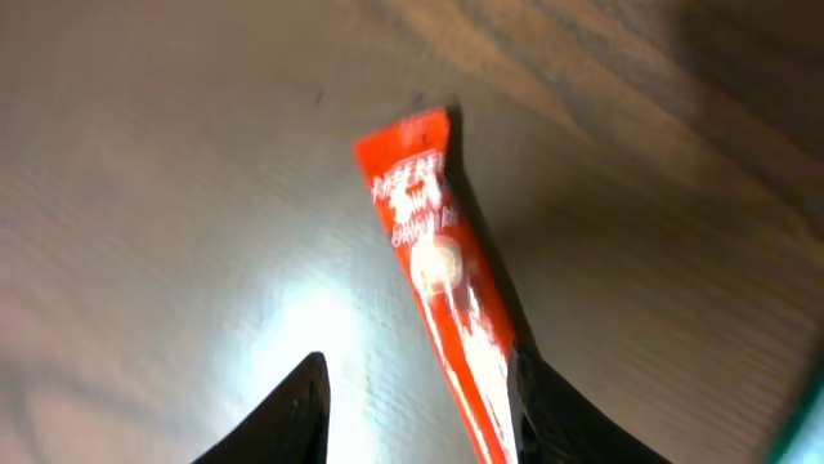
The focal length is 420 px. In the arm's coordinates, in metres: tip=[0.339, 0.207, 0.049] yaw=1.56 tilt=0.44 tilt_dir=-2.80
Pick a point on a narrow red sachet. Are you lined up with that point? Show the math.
Narrow red sachet: at (438, 284)
Where the gripper would land: (430, 331)
Gap right in the image ≈ 0.003 m
Gap up in the image ≈ 0.016 m
Image right, in the arm's axes = (cos(yaw), sin(yaw)) = (cos(1.56), sin(1.56)) = (0.011, 1.000)
Image up, in the arm's axes = (-sin(yaw), cos(yaw)) = (-1.000, 0.011)
Move = gap right × image right + gap up × image up = 0.003 × (0.011, 1.000) + 0.016 × (-1.000, 0.011) = (-0.016, 0.003) m
Goal = tip + move = (0.339, 0.207) + (-0.016, 0.003) = (0.323, 0.210) m
Length of the move = √((-0.016)² + 0.003²) = 0.016 m
Lined up (within 0.02 m)? 0.016 < 0.02, so yes
